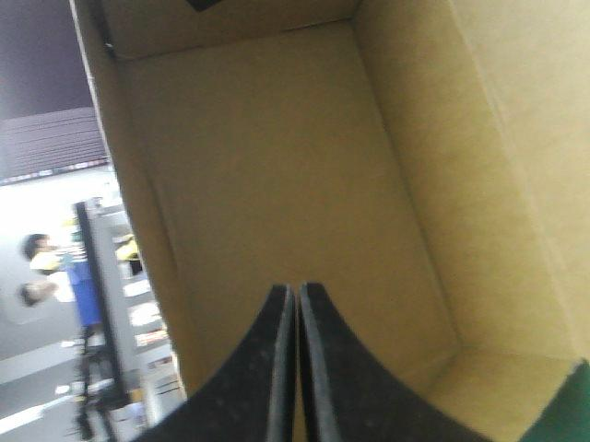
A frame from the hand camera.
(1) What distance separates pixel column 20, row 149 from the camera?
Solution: approximately 400.8 centimeters
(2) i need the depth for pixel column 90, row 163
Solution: approximately 417.4 centimeters
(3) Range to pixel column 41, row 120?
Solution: approximately 415.0 centimeters
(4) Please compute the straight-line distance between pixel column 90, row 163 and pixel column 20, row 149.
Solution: approximately 56.6 centimeters
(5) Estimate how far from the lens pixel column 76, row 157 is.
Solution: approximately 413.9 centimeters
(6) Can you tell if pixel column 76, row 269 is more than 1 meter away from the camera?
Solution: yes
